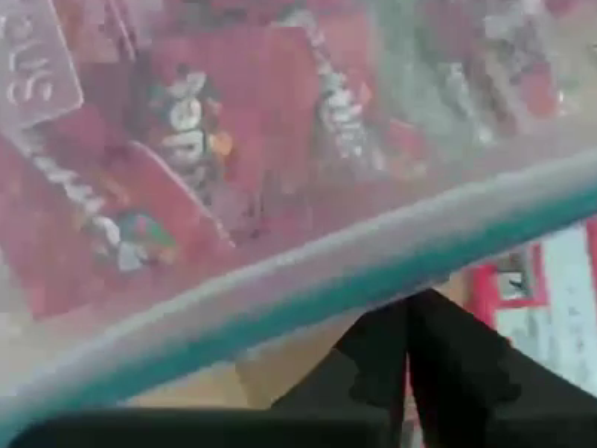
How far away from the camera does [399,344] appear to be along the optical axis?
0.241ft

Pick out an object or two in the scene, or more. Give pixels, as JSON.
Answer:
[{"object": "candy", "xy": [212, 133]}, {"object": "teal-rimmed lid", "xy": [381, 277]}]

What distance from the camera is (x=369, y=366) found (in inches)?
2.58

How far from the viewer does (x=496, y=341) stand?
0.235 feet

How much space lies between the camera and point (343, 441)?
0.113 feet

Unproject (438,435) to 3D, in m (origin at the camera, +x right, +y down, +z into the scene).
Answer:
(0.024, 0.036, 0.079)

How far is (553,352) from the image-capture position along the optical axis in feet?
0.488

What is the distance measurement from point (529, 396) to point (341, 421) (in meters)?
0.034

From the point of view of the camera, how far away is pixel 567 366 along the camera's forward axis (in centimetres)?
14.7

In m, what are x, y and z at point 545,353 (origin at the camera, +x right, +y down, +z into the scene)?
(0.081, 0.043, 0.149)

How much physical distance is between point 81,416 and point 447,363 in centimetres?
5.2

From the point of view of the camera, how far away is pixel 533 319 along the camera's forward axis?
0.152 m

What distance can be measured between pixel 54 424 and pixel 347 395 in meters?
0.032

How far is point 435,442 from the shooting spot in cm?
8.0
